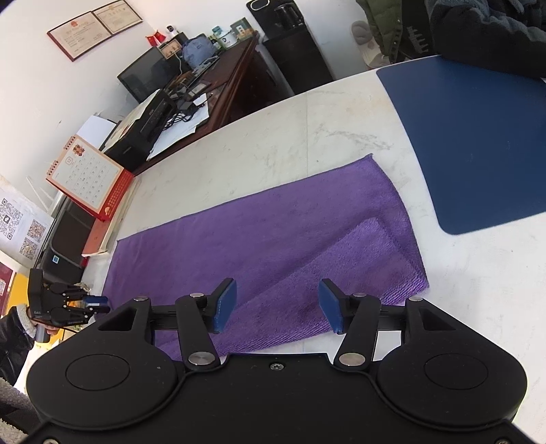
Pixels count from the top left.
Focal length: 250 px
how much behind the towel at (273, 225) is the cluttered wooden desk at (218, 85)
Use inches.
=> 23.0
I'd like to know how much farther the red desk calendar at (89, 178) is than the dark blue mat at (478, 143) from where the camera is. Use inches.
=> 13.5
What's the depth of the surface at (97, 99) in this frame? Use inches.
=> 40.5
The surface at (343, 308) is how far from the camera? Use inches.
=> 3.8
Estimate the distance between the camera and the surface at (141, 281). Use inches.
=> 17.2
